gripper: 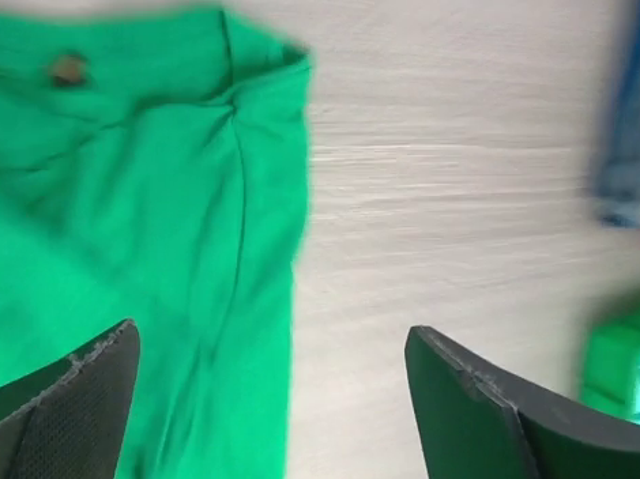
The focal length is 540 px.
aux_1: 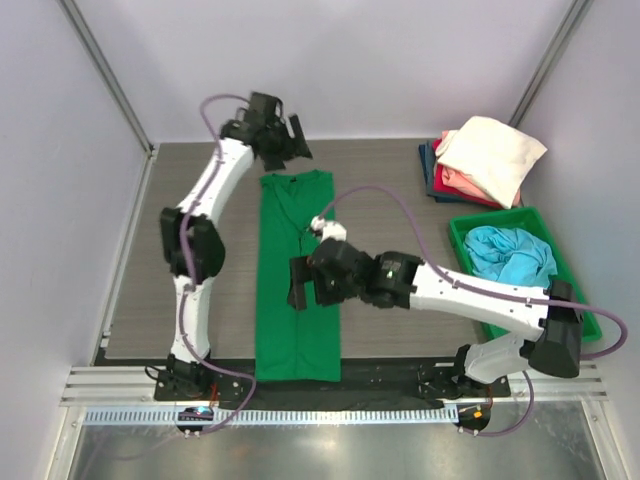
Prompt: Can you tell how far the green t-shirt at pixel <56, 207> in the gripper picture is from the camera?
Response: approximately 245 millimetres

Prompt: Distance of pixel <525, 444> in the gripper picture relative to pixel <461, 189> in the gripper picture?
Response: approximately 318 millimetres

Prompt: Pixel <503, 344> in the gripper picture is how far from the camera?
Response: approximately 446 millimetres

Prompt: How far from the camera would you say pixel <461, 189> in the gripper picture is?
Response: approximately 382 millimetres

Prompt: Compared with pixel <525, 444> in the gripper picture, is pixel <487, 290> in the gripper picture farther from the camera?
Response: yes

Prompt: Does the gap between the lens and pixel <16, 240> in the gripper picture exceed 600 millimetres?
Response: no

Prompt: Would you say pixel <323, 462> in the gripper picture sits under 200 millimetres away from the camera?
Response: no

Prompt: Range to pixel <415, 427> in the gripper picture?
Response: approximately 416 millimetres

